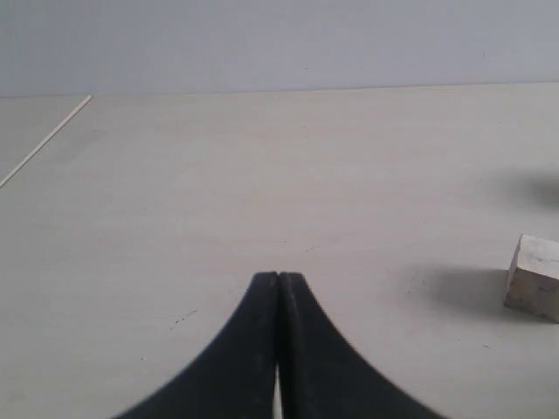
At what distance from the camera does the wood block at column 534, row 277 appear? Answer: 296 millimetres
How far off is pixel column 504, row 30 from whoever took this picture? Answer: 599 millimetres
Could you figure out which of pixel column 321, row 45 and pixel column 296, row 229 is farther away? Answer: pixel column 321, row 45
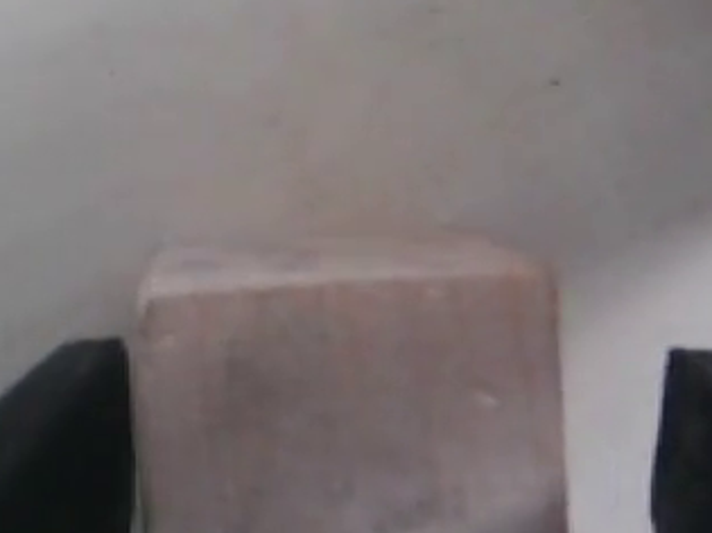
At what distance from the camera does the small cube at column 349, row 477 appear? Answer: 98 millimetres
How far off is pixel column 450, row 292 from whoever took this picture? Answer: 97 millimetres
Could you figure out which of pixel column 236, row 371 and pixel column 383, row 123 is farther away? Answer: pixel column 383, row 123
